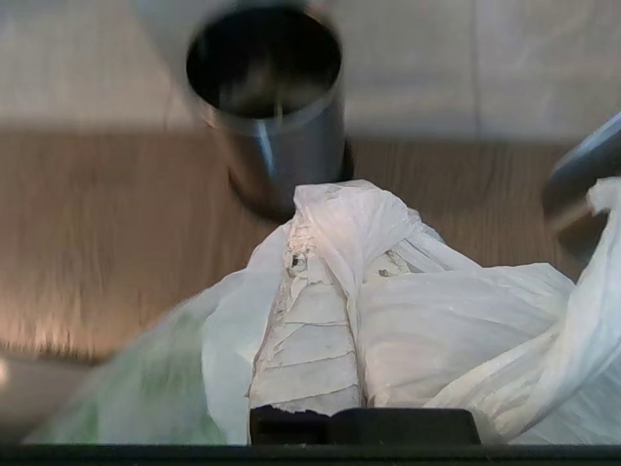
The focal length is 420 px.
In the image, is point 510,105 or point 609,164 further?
point 510,105

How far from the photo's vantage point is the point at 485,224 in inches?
28.47

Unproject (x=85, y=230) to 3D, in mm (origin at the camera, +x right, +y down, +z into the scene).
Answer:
(-422, -5, 771)

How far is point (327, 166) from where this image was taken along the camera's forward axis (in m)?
0.609

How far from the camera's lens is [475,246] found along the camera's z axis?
713 millimetres

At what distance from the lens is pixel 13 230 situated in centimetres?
78.2

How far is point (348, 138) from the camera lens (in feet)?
2.601

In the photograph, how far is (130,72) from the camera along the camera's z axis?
881 millimetres

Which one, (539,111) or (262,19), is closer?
(262,19)

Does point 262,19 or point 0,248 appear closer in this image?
point 262,19

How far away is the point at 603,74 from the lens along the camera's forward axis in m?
0.801

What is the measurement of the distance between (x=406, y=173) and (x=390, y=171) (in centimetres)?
2.9

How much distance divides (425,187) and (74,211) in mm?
657

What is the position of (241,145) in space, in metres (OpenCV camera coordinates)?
(-0.084, -0.106, 0.505)

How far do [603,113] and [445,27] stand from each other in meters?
0.344

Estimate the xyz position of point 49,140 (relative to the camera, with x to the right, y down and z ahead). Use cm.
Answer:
(-53.4, -18.8, 84.0)

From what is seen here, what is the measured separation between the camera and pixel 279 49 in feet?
1.941

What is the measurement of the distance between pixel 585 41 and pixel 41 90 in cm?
112.5

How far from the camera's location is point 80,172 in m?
0.810

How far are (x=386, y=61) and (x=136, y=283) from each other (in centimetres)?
64.1

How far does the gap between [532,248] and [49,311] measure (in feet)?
2.768
